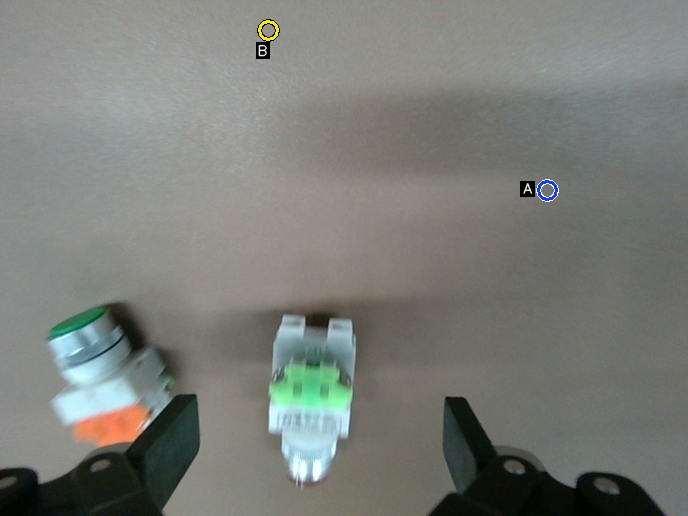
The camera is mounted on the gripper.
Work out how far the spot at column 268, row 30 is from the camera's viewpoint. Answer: 16.1 centimeters
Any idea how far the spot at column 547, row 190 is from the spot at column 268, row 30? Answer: 13.4 centimeters
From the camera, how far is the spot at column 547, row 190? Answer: 18.1 centimeters
